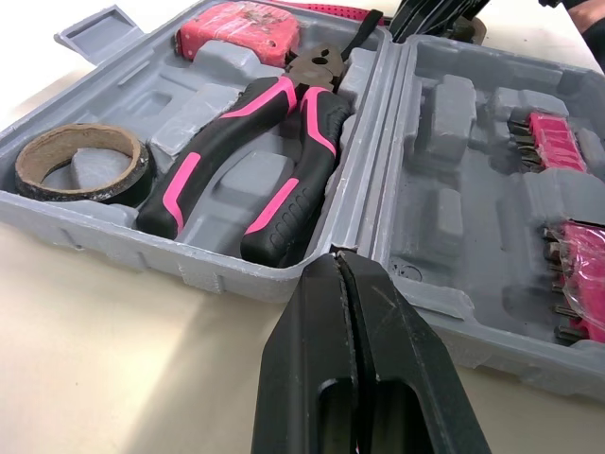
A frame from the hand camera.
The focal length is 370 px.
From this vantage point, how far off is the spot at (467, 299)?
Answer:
3.9 inches
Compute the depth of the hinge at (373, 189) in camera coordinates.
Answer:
4.9 inches
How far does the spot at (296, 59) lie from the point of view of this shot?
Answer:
7.6 inches
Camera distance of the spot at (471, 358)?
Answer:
3.9 inches
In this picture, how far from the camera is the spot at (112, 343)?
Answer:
4.2 inches
